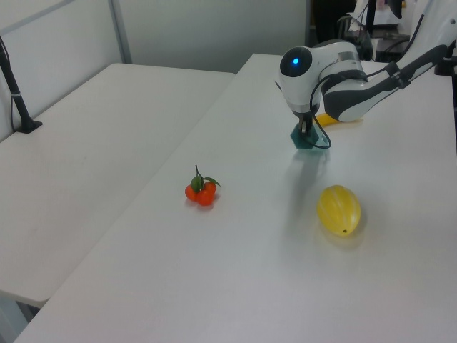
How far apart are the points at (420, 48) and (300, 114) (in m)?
0.340
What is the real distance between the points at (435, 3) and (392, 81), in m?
0.154
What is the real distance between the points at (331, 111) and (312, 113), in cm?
17.0
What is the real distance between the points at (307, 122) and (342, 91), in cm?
23.7
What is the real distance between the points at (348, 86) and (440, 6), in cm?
21.6
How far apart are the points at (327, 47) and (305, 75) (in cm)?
8.6
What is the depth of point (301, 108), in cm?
104.6
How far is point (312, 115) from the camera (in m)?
1.109
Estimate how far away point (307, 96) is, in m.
0.995
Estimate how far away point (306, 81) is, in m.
0.929
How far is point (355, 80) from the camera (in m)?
0.907
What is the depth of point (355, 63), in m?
0.925
